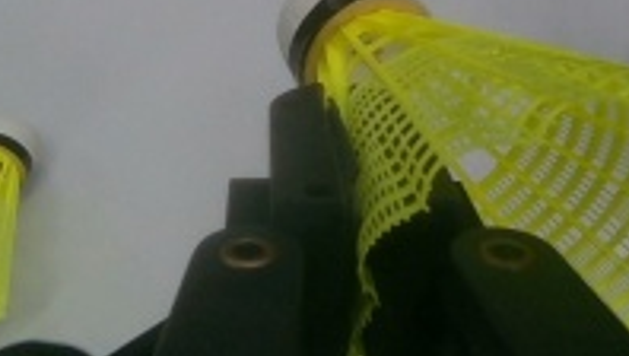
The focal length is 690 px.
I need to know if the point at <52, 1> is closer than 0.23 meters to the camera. No.
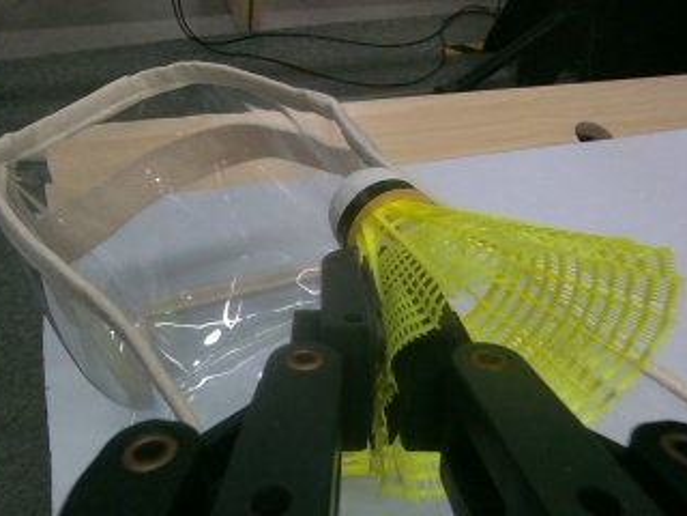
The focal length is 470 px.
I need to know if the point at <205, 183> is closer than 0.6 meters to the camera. Yes.
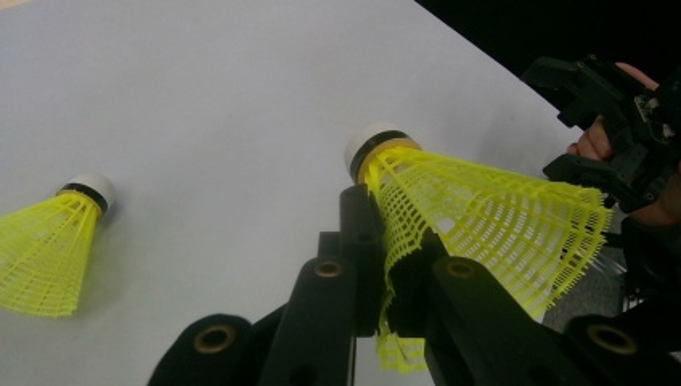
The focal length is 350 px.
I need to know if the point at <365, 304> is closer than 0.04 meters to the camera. No.
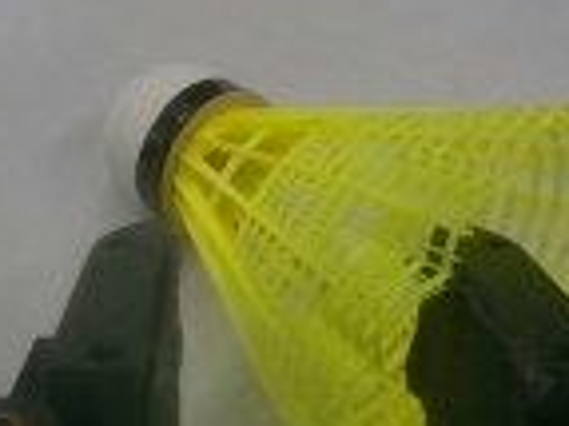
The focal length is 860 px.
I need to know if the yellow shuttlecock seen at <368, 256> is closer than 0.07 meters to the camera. No.
